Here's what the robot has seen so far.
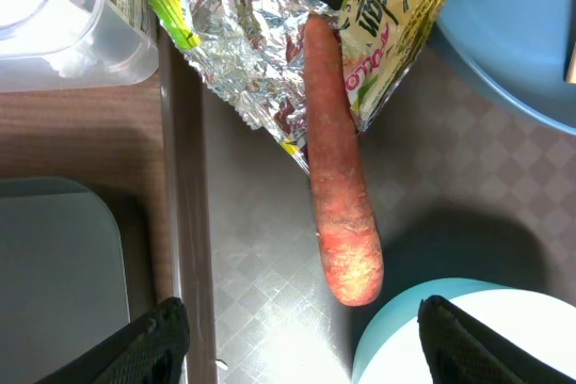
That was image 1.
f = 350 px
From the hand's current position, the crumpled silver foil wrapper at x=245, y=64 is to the left.
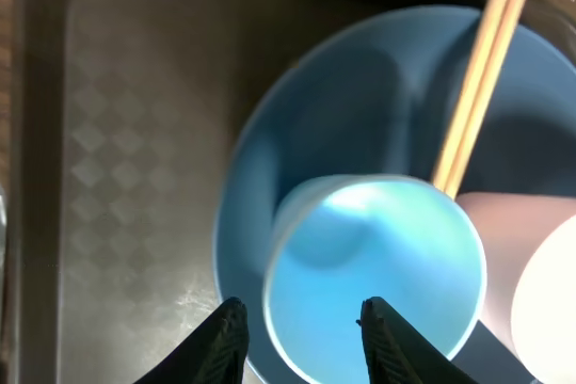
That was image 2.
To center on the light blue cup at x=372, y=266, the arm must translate right.
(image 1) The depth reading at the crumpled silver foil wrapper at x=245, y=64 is 15.6 cm.
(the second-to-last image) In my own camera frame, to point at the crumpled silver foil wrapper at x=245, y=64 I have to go up.
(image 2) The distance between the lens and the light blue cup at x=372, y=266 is 16.8 cm.
